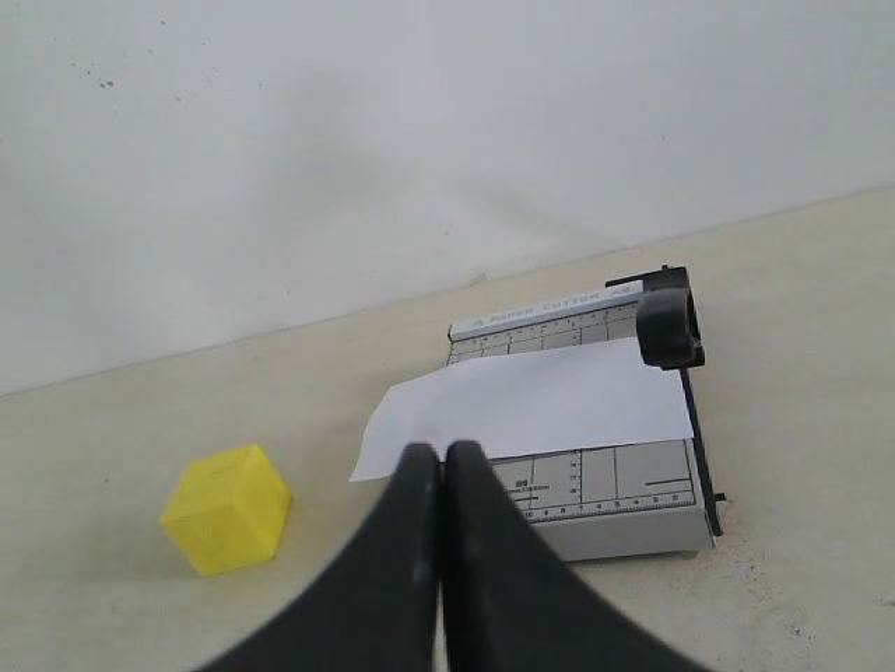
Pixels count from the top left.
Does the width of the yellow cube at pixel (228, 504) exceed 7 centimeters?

Yes

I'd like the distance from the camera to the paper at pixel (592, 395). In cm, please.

45.3

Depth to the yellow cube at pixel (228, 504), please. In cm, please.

47.3

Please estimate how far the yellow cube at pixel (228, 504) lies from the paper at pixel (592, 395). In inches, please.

10.1

